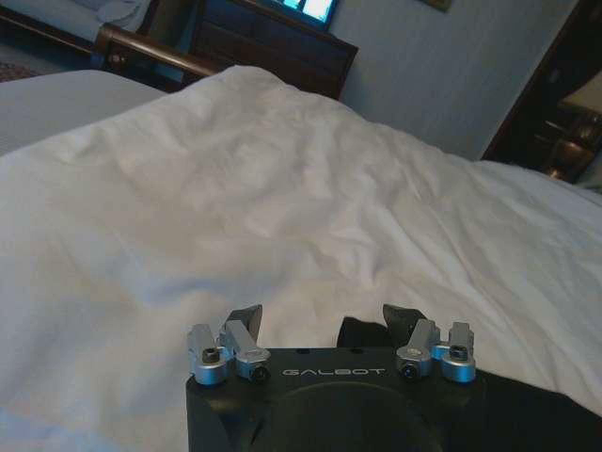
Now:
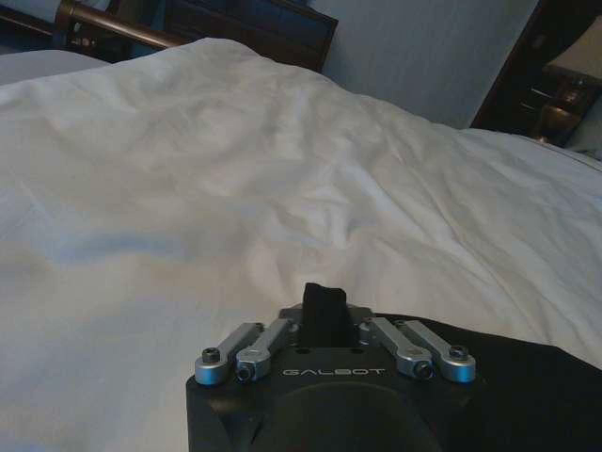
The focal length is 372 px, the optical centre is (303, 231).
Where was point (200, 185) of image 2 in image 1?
[244, 224]
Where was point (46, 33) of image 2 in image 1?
[83, 50]
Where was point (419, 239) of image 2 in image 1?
[437, 282]
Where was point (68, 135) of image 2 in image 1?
[134, 177]
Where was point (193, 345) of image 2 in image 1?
hidden
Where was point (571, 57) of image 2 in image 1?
[586, 95]
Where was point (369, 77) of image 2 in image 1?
[385, 103]
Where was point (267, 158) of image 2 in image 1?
[299, 196]
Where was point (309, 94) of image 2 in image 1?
[333, 126]
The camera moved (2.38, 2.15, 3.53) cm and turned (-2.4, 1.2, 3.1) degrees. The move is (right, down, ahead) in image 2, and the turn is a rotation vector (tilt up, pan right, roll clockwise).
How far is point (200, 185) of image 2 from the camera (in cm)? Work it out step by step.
Match in image 1: (244, 224)
Lens distortion: small
Corrected for the turn = (244, 224) rotated by (2.4, -1.2, -3.1) degrees = (235, 212)
Disparity in x = 235 - 200 = 35 px
Pixels from centre = 235 - 303 = -68 px
Depth = (focal length * move right - pixels from centre * move ahead) / disparity = (372 * 2.38 - (-68) * 3.53) / 35 = (885.36 - (-240.04)) / 35 = 1125.4 / 35 = 32.2 cm
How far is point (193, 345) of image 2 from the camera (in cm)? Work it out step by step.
Match in image 1: hidden, so can't triangulate
Depth ≈ 17.8 cm
